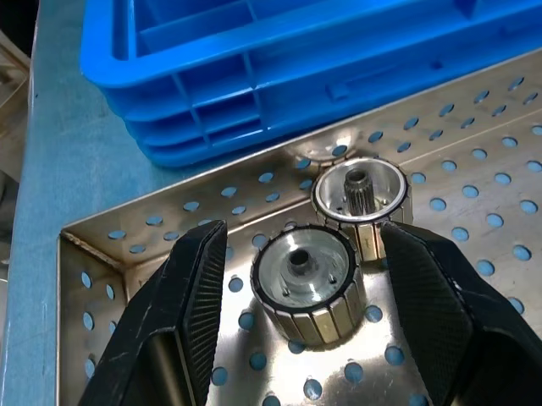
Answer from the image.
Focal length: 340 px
Judging by eye, pixel (322, 342) is 11 cm from the camera.
Judging by eye, pixel (449, 389) is 7 cm from the camera.
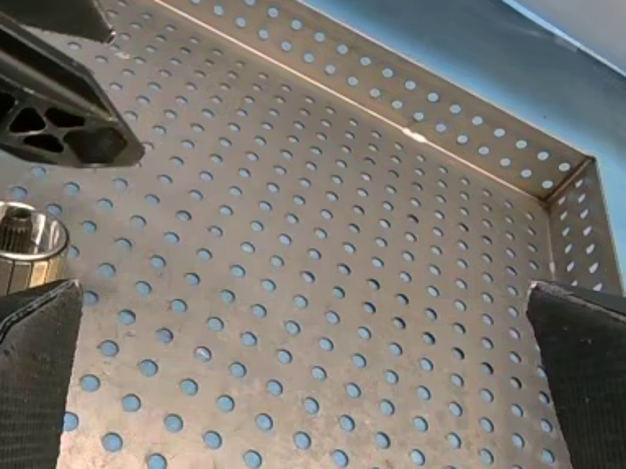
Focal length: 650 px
Judging by eye, pixel (394, 280) is 30 cm from the camera.
Judging by eye, pixel (432, 275) is 31 cm from the camera.
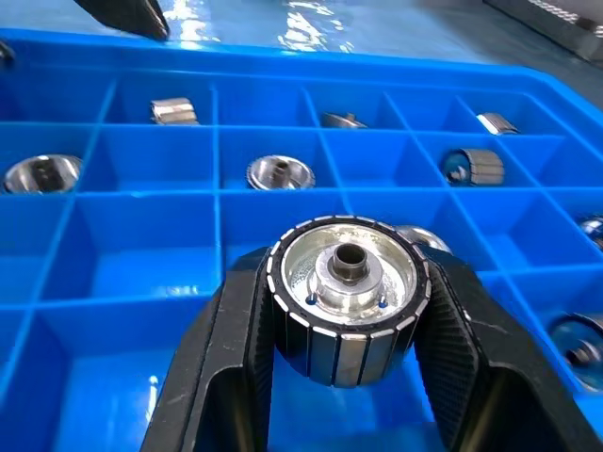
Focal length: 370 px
Judging by eye, pixel (431, 375) is 8 cm from the camera.
Judging by eye, pixel (263, 143) is 18 cm from the camera.
